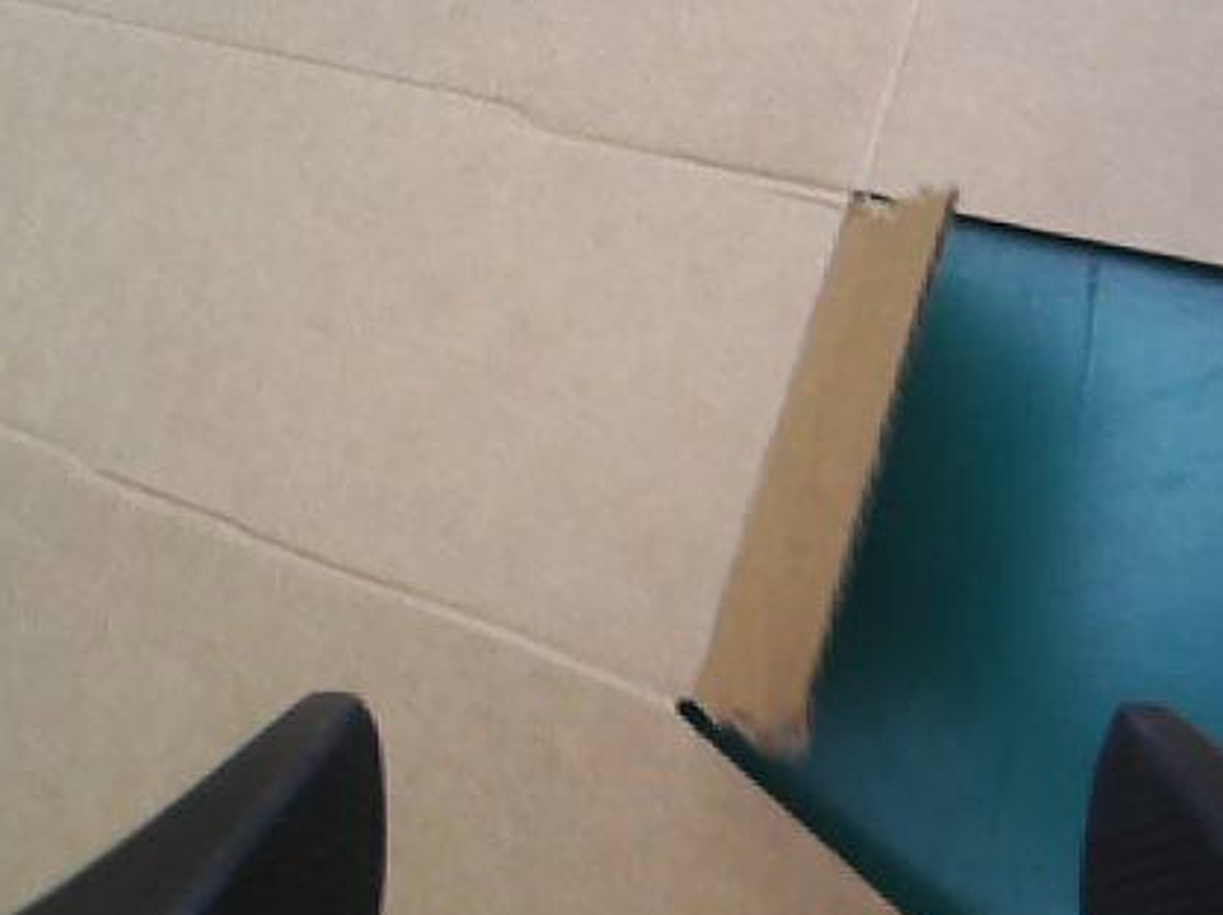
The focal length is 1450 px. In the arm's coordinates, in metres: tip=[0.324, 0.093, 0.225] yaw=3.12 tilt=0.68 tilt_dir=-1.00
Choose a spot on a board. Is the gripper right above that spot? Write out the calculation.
Board: at (371, 312)
Spot straight below the gripper: (1056, 754)
Gap right in the picture ≈ -0.143 m
Gap up in the picture ≈ 0.088 m
Picture right, in the arm's axes = (cos(yaw), sin(yaw)) = (cos(3.12), sin(3.12)) = (-1.000, 0.022)
Picture up, in the arm's axes = (-sin(yaw), cos(yaw)) = (-0.022, -1.000)
Move = gap right × picture right + gap up × picture up = -0.143 × (-1.000, 0.022) + 0.088 × (-0.022, -1.000) = (0.141, -0.091) m
Goal = tip + move = (0.324, 0.093) + (0.141, -0.091) = (0.465, 0.002) m
Length of the move = √(0.141² + (-0.091)²) = 0.168 m
Lined up (within 0.02 m)? 0.168 ≥ 0.02, so no
